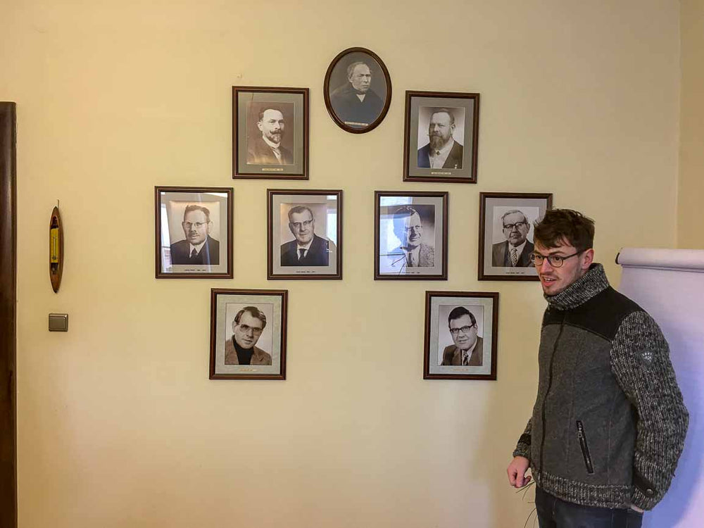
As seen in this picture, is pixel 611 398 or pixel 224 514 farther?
pixel 224 514

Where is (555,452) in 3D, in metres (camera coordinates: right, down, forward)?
(0.59, 0.55, 1.50)

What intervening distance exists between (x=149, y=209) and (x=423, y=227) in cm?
113

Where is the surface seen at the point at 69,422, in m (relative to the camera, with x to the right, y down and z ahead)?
(-1.15, 0.65, 2.10)

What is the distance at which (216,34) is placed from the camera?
2082 mm

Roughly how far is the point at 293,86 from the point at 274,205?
497 mm

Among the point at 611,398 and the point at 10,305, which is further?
the point at 10,305

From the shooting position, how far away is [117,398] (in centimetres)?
210

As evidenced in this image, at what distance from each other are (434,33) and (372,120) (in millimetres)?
448

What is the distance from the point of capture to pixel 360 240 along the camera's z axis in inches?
84.3

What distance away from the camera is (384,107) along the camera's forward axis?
6.95 feet

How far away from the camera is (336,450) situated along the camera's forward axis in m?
2.15

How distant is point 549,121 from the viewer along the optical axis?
218 centimetres

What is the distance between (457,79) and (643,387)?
1.40 metres

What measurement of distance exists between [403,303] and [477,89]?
949mm

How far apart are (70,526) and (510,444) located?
6.11ft

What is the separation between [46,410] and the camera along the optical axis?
6.86 ft

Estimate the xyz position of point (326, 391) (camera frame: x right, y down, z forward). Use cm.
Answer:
(-11, 53, 214)

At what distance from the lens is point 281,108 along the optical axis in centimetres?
210

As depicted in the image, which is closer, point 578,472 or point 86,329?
point 578,472

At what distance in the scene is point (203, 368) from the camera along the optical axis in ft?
6.94
